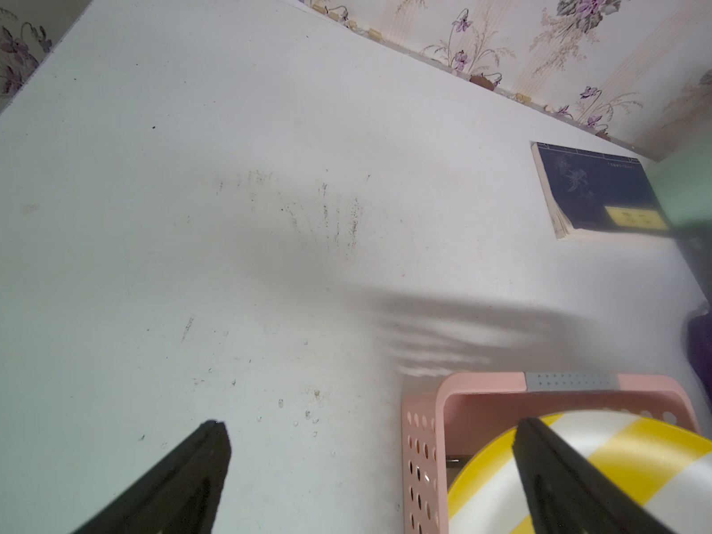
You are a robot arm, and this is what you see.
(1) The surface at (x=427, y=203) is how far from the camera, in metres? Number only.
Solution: 0.320
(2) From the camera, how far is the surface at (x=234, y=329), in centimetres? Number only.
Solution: 24.2
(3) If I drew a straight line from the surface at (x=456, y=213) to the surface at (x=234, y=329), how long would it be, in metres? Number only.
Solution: 0.244
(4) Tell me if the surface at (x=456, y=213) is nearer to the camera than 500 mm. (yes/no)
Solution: yes
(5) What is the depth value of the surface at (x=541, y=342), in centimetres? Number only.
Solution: 29.4
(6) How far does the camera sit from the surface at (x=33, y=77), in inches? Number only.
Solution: 10.8
